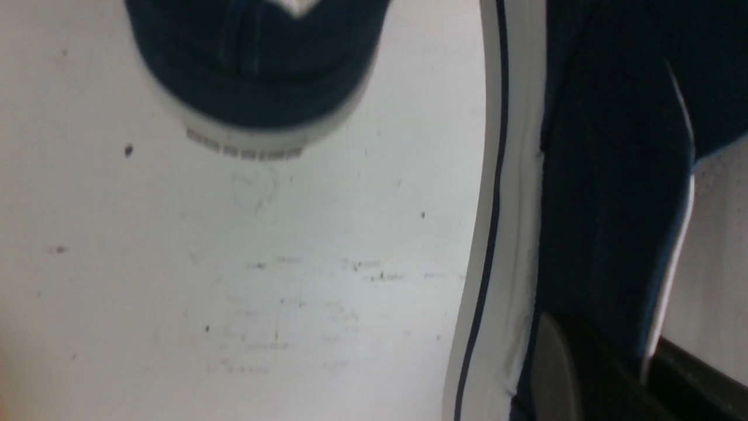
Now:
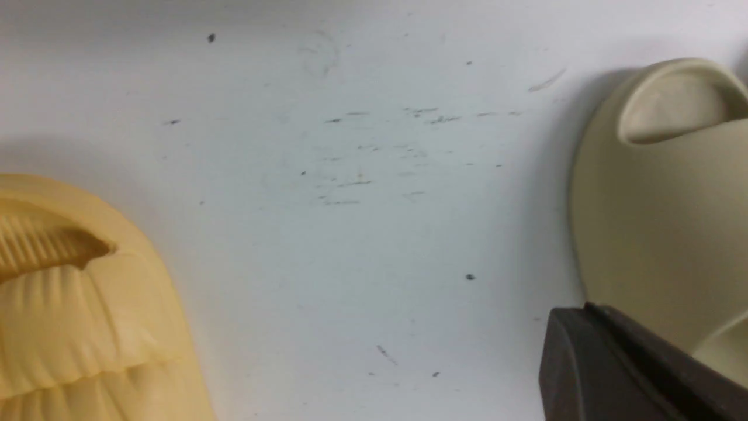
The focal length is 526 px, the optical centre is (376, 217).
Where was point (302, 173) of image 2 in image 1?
[209, 325]
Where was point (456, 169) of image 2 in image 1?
[391, 337]
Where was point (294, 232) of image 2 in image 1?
[186, 397]
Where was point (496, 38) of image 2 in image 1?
[452, 196]
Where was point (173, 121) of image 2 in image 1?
[59, 249]
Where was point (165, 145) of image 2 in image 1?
[43, 275]
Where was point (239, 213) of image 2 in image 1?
[120, 367]
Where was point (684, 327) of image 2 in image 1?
out of view
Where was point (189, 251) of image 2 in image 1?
[48, 409]
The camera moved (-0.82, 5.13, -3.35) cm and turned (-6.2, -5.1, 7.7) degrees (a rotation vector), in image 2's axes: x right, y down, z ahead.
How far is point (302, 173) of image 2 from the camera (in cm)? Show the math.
Same point in image 1: (209, 325)
Lens distortion: small
With the camera's turn undone = (209, 325) rotated by (6.2, 5.1, -7.7) degrees = (273, 282)
Parallax in y = 282 - 173 = 109 px
Pixels from centre = 282 - 217 = 65 px
Depth = (focal length * move down - pixels from centre * move ahead) / parallax = (526 * 5.13 - 65 * (-3.35)) / 109 = (2698.38 - (-217.75)) / 109 = 2916.13 / 109 = 26.8 cm
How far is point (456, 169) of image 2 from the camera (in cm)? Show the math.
Same point in image 1: (391, 337)
Lens distortion: small
With the camera's turn undone = (391, 337) rotated by (6.2, 5.1, -7.7) degrees = (449, 273)
Parallax in y = 273 - 169 = 104 px
Pixels from centre = 273 - 217 = 56 px
Depth = (focal length * move down - pixels from centre * move ahead) / parallax = (526 * 5.13 - 56 * (-3.35)) / 104 = (2698.38 - (-187.6)) / 104 = 2885.98 / 104 = 27.7 cm
